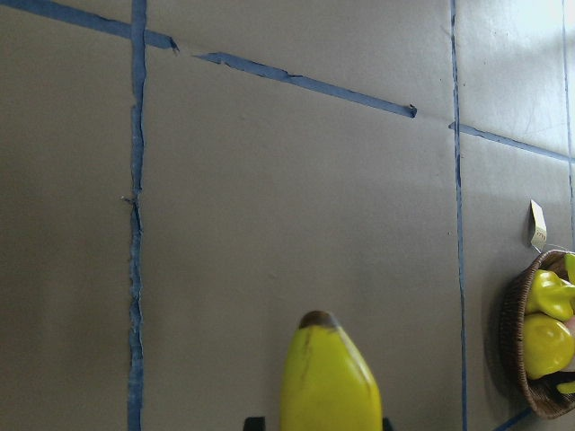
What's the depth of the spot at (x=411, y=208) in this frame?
45.4 cm.
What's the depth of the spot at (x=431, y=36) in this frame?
49.2 cm.
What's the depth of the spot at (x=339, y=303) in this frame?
37.8 cm.
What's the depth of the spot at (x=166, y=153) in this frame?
28.1 cm.
